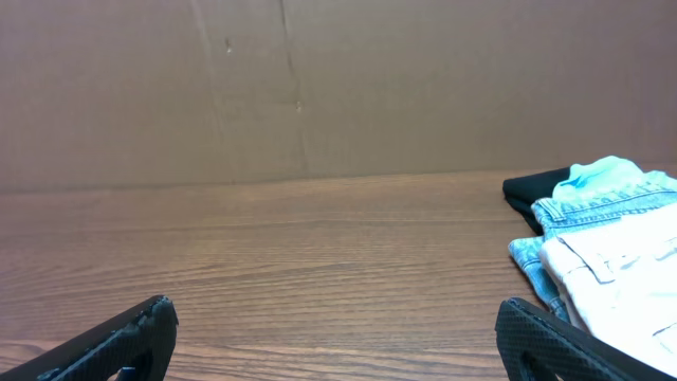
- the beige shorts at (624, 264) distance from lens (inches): 11.8
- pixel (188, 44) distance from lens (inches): 22.4
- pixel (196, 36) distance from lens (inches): 22.1
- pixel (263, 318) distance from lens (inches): 13.5
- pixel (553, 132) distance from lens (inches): 22.6
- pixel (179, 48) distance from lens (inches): 22.5
